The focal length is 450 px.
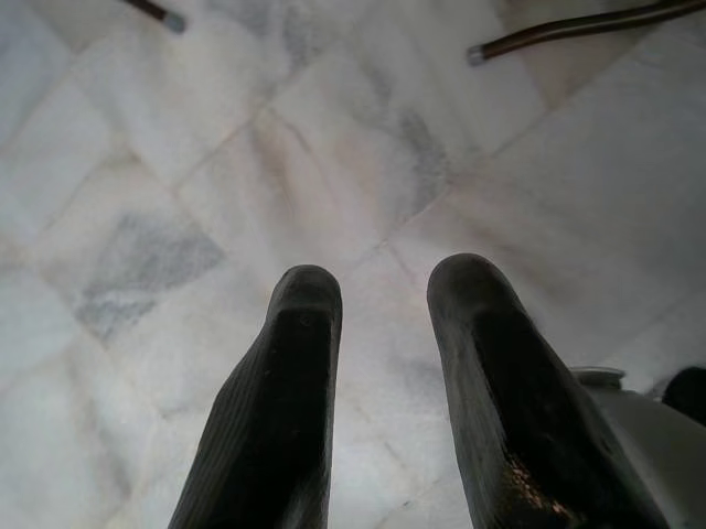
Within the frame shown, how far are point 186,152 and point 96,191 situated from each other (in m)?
0.165

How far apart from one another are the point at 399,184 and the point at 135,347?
48.2cm

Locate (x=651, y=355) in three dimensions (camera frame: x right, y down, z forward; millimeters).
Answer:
(411, 127, 622)

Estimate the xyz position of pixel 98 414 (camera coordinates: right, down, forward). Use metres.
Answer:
(-0.408, 0.242, 0.721)

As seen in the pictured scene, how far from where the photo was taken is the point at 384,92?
663 millimetres

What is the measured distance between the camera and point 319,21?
0.677m

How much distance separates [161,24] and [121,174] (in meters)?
0.244

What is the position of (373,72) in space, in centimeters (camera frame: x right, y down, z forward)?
(2.8, -28.2, 66.6)

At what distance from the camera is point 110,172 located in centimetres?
71.9

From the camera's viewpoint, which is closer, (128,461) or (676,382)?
(676,382)

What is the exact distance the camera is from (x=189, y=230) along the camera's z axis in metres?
0.699

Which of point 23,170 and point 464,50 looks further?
point 23,170

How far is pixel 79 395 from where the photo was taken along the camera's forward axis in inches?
28.53

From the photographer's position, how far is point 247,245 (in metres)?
0.687

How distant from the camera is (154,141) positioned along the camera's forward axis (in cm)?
70.6

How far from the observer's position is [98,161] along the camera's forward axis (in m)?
0.723

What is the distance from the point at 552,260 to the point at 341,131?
1.166 feet

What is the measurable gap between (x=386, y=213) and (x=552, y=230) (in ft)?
0.770

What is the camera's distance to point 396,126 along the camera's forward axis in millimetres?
661

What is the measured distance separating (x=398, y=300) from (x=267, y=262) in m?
0.204

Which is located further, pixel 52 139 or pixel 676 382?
pixel 52 139
